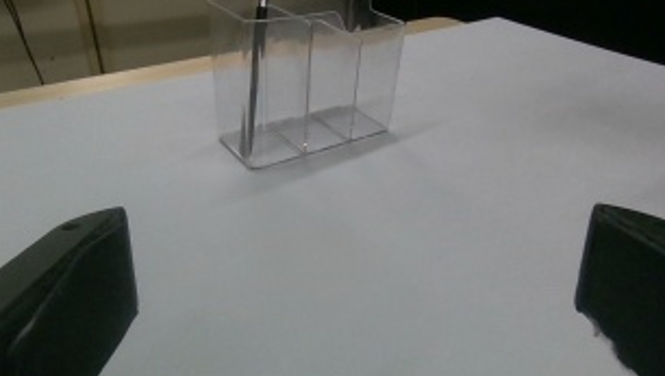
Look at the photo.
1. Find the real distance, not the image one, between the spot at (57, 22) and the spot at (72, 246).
150.7 cm
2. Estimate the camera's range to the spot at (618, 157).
37.5 cm
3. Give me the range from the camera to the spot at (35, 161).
31.1 cm
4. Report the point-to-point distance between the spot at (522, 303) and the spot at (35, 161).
31.5 cm
